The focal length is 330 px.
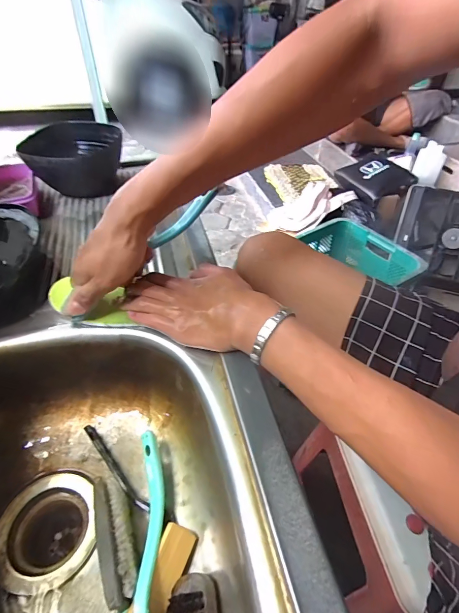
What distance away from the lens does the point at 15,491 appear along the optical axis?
384 mm

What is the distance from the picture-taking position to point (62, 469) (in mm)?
394

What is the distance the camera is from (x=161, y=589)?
0.979ft

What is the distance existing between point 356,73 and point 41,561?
573mm

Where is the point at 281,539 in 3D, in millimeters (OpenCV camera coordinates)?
(36, 164, 235)

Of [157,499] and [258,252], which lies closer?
[157,499]

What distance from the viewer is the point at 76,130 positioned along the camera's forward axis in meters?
0.634

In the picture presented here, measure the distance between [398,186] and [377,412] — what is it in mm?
1403

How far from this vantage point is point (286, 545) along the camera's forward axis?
0.233 m

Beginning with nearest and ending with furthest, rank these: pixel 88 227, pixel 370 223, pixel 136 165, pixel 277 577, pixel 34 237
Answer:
pixel 277 577
pixel 34 237
pixel 88 227
pixel 136 165
pixel 370 223

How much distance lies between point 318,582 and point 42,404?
366mm

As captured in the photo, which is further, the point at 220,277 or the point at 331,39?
the point at 220,277

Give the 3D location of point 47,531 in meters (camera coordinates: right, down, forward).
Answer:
(-0.218, 0.269, 0.399)

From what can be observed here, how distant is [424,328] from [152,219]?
1.146 feet

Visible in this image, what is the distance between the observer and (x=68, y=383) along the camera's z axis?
414mm

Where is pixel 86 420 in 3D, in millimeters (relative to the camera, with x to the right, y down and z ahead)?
(-183, 144, 424)

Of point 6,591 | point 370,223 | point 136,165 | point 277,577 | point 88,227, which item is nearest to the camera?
point 277,577

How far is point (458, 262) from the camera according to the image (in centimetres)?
131.7

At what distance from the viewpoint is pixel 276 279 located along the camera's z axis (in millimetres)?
465

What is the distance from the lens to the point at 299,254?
471mm

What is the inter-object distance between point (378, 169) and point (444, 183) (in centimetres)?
26.5

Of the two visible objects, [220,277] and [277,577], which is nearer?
[277,577]

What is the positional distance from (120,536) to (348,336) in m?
0.342
